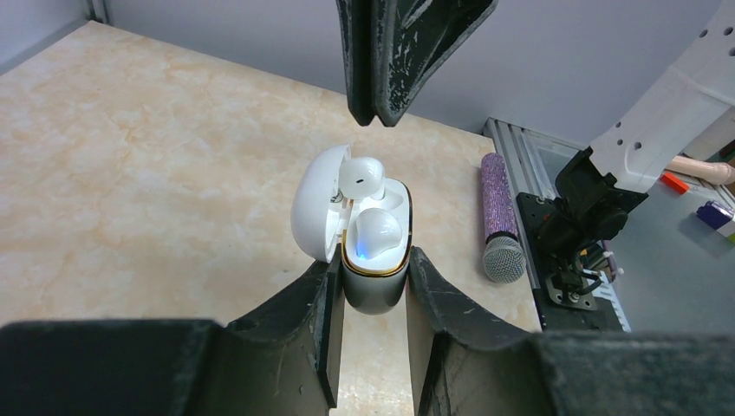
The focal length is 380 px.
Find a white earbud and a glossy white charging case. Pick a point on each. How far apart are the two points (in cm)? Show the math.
White earbud: pixel (379, 227), depth ≈ 11.7 cm
Glossy white charging case: pixel (322, 214), depth ≈ 11.5 cm
Offset in the image plane ≈ 1.8 cm
Depth offset = 11.7 - 11.5 = 0.2 cm
Straight-line distance = sqrt(offset in the image plane^2 + depth offset^2) = sqrt(1.8^2 + 0.2^2) = 1.8 cm
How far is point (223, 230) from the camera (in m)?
0.404
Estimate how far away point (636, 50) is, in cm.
64.9
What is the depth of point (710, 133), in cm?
85.8
